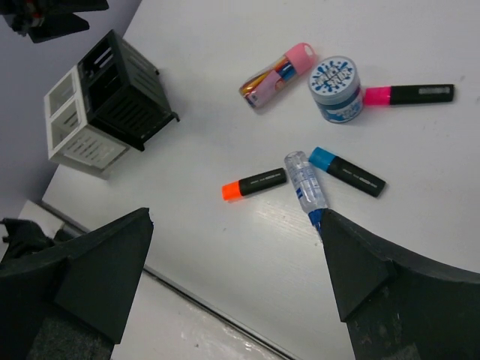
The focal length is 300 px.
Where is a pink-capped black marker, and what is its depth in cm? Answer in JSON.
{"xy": [403, 94], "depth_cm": 38.4}
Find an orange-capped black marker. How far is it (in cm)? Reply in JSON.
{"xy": [245, 187], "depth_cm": 45.0}
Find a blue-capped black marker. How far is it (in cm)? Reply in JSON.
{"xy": [339, 168], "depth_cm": 39.1}
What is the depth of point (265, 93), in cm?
48.1
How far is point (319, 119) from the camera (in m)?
0.447
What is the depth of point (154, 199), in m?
0.556
